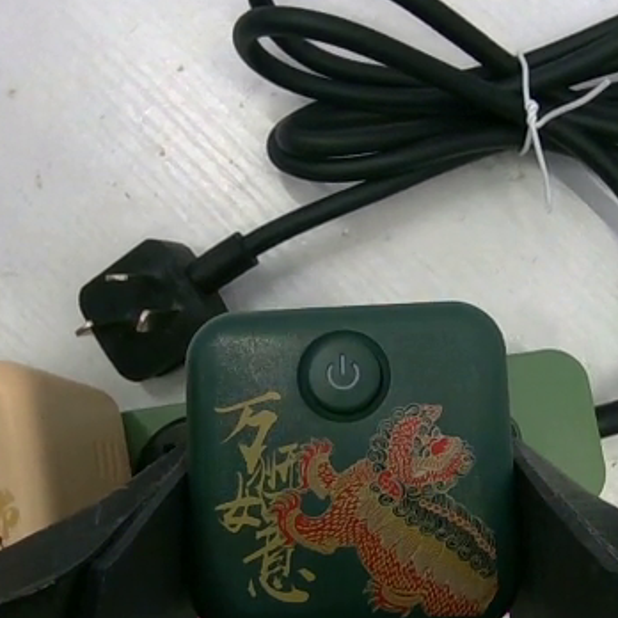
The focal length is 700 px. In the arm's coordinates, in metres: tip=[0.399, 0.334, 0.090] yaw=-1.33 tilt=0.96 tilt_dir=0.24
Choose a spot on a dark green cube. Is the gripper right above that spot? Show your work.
Dark green cube: pixel (352, 427)
Spot straight below the gripper: (354, 455)
Gap right in the picture ≈ -0.001 m
Gap up in the picture ≈ 0.006 m
Picture right, in the arm's axes = (cos(yaw), sin(yaw)) = (cos(-1.33), sin(-1.33)) = (0.238, -0.971)
Picture up, in the arm's axes = (-sin(yaw), cos(yaw)) = (0.971, 0.238)
Move = gap right · picture right + gap up · picture up = -0.001 · (0.238, -0.971) + 0.006 · (0.971, 0.238) = (0.006, 0.002) m
New position = tip + move = (0.399, 0.334) + (0.006, 0.002) = (0.405, 0.336) m
Distance to move = √(0.006² + 0.002²) = 0.006 m
Lined up (within 0.02 m)? 0.006 < 0.02, so yes
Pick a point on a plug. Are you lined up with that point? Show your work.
Plug: pixel (146, 306)
Spot straight below the gripper: (354, 455)
Gap right in the picture ≈ -0.058 m
Gap up in the picture ≈ 0.040 m
Picture right, in the arm's axes = (cos(yaw), sin(yaw)) = (cos(-1.33), sin(-1.33)) = (0.238, -0.971)
Picture up, in the arm's axes = (-sin(yaw), cos(yaw)) = (0.971, 0.238)
Move = gap right · picture right + gap up · picture up = -0.058 · (0.238, -0.971) + 0.040 · (0.971, 0.238) = (0.025, 0.066) m
New position = tip + move = (0.399, 0.334) + (0.025, 0.066) = (0.424, 0.400) m
Distance to move = √(0.025² + 0.066²) = 0.071 m
Lined up (within 0.02 m)? 0.071 ≥ 0.02, so no
